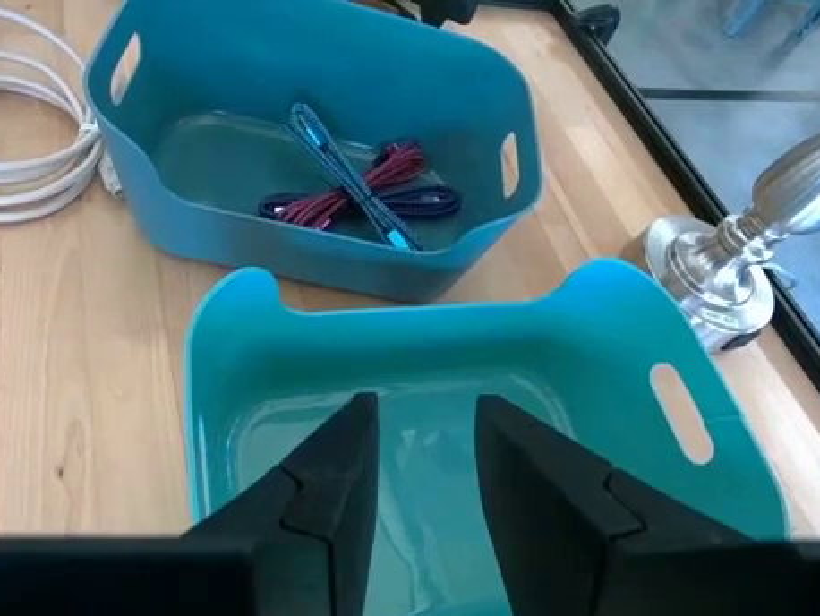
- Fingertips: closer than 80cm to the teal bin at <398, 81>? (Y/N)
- Y
